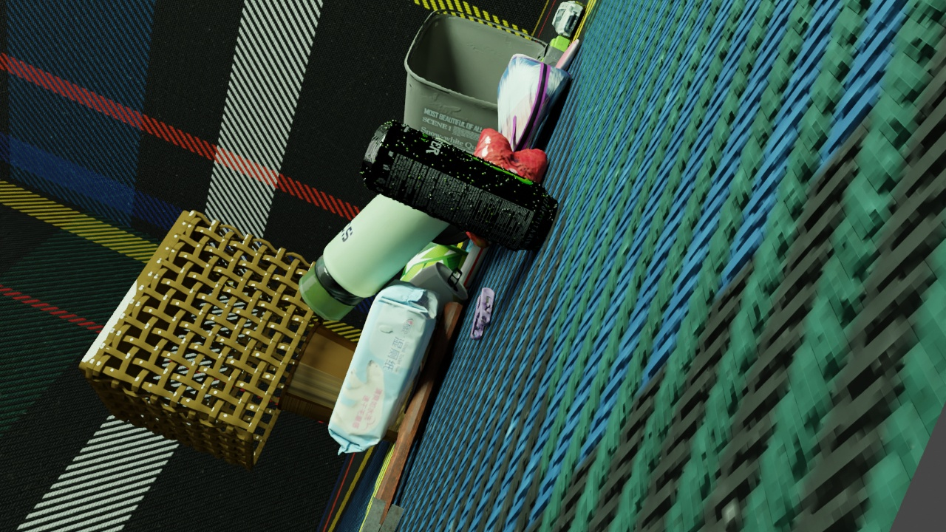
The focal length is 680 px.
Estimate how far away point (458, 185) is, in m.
0.460
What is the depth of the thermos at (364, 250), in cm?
73.3
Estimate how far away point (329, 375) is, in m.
0.898
